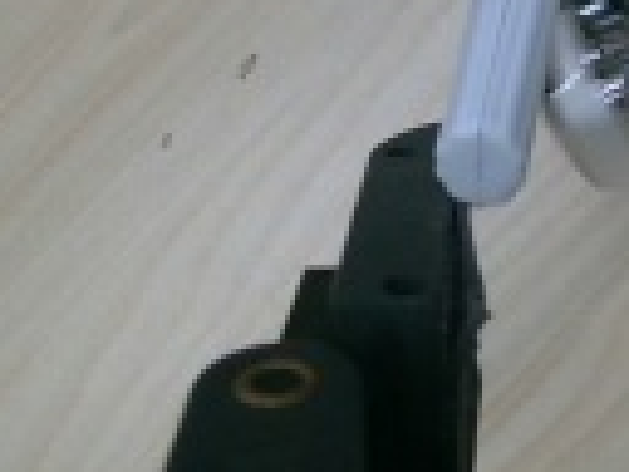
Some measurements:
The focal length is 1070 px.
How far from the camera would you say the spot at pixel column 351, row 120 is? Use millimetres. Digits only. 309
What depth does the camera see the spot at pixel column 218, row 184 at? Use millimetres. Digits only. 322
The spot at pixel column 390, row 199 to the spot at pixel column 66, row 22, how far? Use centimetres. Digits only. 26.0
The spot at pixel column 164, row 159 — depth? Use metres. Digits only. 0.327
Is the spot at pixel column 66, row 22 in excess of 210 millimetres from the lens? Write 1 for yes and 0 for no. 1
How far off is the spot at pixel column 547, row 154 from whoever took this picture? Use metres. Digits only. 0.293
